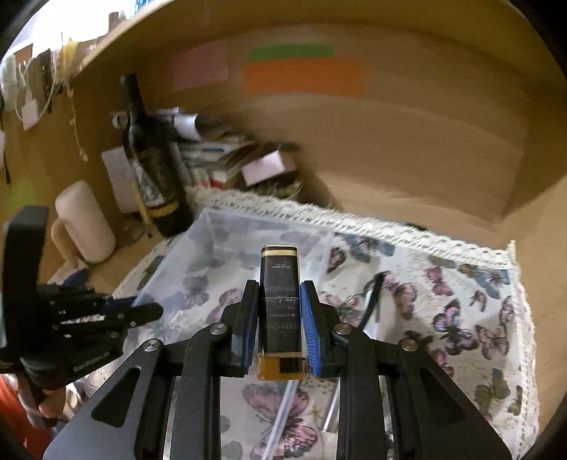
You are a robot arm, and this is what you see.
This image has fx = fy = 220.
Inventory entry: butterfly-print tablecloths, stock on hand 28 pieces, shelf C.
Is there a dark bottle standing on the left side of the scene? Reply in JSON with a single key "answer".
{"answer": "yes"}

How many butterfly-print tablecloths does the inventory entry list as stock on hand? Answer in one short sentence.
The entry lists 28 pieces in stock.

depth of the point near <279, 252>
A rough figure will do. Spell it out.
Thirteen centimetres.

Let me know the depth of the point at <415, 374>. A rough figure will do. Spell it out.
Five centimetres.

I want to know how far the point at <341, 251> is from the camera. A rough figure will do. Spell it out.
Thirty centimetres.

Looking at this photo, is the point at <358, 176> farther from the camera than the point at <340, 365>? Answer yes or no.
Yes.

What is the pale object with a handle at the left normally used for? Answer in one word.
Drinking

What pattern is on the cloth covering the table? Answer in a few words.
Butterflies on white

